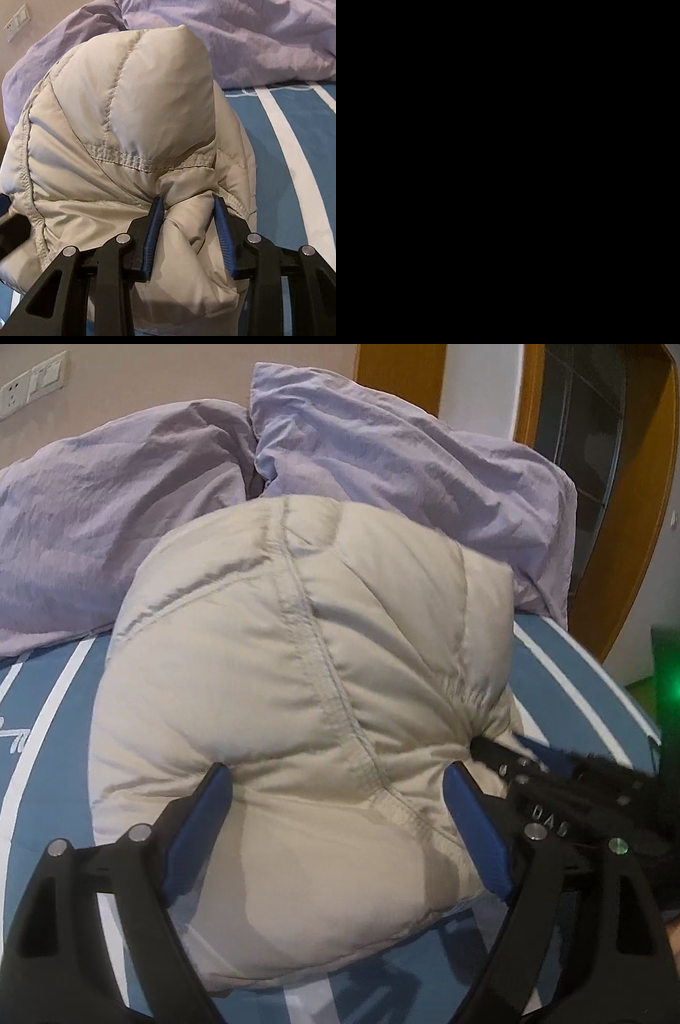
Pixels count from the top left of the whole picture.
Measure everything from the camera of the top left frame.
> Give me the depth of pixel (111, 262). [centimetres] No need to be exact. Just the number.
7
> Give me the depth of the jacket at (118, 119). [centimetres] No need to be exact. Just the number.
11
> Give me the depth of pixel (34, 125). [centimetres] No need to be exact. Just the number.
13
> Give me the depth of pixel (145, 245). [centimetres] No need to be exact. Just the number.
8
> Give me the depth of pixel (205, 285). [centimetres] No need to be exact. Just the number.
7
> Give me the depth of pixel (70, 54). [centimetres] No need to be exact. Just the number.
14
